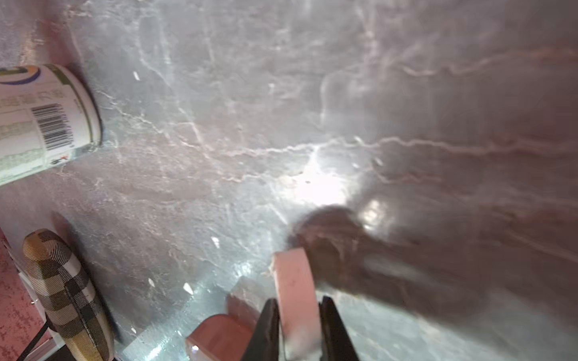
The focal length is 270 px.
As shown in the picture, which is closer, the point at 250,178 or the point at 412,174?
the point at 412,174

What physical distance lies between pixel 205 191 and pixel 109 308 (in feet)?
0.866

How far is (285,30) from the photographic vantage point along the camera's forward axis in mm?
74

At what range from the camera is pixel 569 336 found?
0.068 metres

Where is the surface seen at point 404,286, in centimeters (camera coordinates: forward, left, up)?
(8.8, -3.7, -3.2)

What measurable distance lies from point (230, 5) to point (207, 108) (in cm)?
3.6

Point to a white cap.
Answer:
[296,294]

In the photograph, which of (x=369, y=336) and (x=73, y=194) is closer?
(x=369, y=336)

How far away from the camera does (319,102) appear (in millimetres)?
78

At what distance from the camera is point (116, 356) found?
37.9 centimetres

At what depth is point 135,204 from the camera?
0.170 meters

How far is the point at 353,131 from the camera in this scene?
0.076m

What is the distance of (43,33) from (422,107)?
19.7 centimetres

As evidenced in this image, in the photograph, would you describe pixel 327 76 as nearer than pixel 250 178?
Yes

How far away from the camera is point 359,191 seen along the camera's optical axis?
83 mm

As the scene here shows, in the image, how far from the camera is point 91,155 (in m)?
0.176

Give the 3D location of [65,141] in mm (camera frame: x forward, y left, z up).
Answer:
(139, 113, 19)

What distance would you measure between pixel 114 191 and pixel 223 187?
4.11 inches
